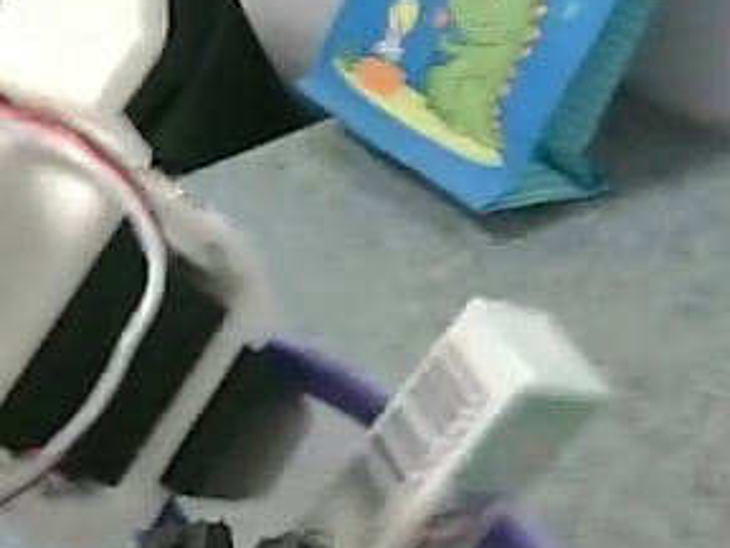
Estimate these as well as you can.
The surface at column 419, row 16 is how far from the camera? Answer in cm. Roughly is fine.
67 cm
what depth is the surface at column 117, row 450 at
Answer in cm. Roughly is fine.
15 cm
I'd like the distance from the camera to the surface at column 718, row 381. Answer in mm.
452 mm
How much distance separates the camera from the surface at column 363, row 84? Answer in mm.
683 mm
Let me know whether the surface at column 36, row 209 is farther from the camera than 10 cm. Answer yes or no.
yes
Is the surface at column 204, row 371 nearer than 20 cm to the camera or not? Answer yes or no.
yes
